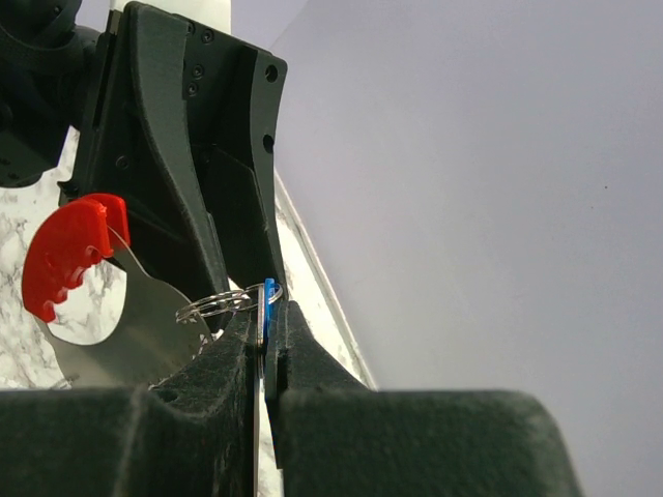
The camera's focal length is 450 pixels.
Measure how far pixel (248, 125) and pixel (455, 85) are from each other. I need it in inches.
23.9 in
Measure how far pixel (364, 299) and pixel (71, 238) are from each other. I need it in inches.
30.2 in
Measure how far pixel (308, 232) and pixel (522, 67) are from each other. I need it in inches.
19.2 in
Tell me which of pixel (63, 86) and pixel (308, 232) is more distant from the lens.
pixel (308, 232)
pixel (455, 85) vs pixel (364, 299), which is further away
pixel (364, 299)
